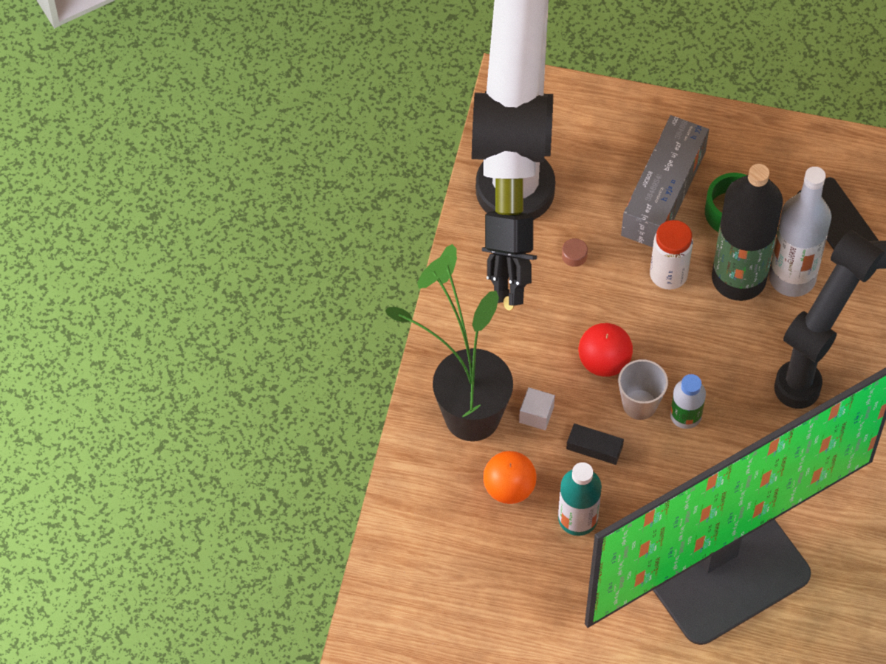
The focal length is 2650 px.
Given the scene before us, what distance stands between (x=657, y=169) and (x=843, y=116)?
1059 millimetres

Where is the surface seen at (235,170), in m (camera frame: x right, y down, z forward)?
(-0.400, -0.312, 5.120)

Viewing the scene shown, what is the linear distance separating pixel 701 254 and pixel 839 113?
1057 millimetres

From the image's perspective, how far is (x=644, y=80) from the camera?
5219 mm

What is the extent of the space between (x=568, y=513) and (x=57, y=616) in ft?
3.801

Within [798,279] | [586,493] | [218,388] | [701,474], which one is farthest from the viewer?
[218,388]

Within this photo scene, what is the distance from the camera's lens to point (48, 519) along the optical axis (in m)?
4.763

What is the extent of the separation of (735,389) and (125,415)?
1280 mm

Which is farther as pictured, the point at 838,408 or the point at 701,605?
the point at 701,605

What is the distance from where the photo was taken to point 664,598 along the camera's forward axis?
154.97 inches

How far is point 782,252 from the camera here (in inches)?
161.61

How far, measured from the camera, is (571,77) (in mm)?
4399

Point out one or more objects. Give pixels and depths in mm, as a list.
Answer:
- block [537, 409]: 4053 mm
- bottle [688, 402]: 4015 mm

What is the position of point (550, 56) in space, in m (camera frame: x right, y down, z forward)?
(0.213, -0.546, 5.247)

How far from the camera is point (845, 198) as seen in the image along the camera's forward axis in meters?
4.274

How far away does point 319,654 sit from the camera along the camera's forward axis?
4637 mm

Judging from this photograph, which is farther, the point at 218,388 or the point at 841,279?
the point at 218,388

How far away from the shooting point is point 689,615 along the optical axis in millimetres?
3923
